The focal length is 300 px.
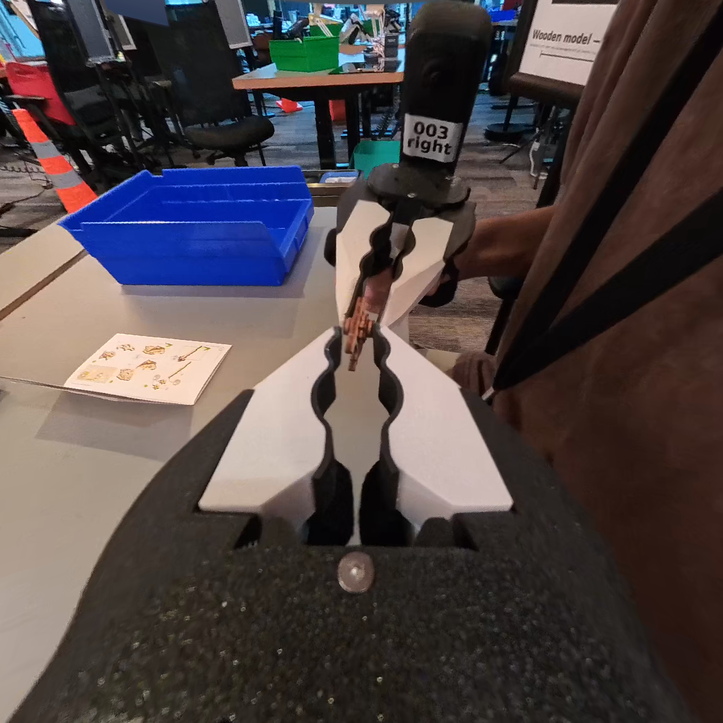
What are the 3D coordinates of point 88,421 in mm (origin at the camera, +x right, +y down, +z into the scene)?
(-281, 62, 312)

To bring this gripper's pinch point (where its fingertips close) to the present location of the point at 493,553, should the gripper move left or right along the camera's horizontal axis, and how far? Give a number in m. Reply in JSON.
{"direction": "right", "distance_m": 0.024}

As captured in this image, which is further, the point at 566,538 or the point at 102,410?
the point at 102,410

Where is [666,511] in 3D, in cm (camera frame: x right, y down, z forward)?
(14.0, 6.9, 14.0)

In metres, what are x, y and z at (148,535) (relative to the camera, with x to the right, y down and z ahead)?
(-0.041, 0.033, 0.058)

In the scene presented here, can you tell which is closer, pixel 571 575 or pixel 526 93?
pixel 571 575

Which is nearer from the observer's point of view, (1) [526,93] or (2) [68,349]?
(2) [68,349]

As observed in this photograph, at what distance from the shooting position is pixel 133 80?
2.58 m

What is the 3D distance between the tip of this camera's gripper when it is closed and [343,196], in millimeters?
115

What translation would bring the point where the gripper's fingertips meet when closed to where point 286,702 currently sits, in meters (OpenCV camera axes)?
(-0.009, 0.057, -0.115)

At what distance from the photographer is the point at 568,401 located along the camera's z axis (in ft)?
0.67

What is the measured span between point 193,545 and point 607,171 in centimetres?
25.2

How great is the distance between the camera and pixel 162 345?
382 mm

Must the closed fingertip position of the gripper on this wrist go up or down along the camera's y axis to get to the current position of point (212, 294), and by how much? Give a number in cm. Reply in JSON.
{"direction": "up", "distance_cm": 8.5}

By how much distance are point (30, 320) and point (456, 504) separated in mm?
617

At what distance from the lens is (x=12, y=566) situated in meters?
0.23

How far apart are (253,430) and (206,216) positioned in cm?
62.9

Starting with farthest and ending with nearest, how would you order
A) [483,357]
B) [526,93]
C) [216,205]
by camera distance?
[216,205] → [526,93] → [483,357]

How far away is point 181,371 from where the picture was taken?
1.145ft

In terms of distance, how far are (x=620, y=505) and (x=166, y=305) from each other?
1.729 feet

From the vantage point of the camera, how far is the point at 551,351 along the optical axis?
0.21m

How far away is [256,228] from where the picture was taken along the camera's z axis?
1.237 ft

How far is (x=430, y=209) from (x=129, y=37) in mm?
3636

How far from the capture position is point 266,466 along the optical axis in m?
0.07

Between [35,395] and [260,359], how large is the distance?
0.25 m

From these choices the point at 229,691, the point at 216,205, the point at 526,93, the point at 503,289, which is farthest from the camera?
the point at 216,205

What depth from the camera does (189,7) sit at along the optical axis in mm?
1778
